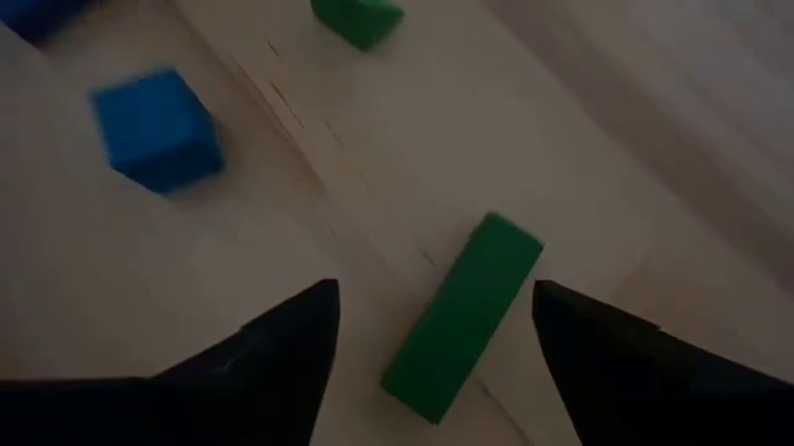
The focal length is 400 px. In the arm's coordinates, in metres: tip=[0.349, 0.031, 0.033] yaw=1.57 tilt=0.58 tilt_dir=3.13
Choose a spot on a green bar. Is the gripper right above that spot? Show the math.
Green bar: pixel (462, 315)
Where the gripper would land: (428, 298)
Offset right in the picture ≈ 0.012 m
Offset up in the picture ≈ -0.006 m
Picture right, in the arm's axes = (cos(yaw), sin(yaw)) = (cos(1.57), sin(1.57)) = (0.001, 1.000)
Picture up, in the arm's axes = (-sin(yaw), cos(yaw)) = (-1.000, 0.001)
Move = offset right × picture right + offset up × picture up = 0.012 × (0.001, 1.000) + (-0.006) × (-1.000, 0.001) = (0.006, 0.012) m
Goal = tip + move = (0.349, 0.031) + (0.006, 0.012) = (0.355, 0.043) m
Length of the move = √(0.006² + 0.012²) = 0.013 m
Lined up (within 0.02 m)? 0.013 < 0.02, so yes
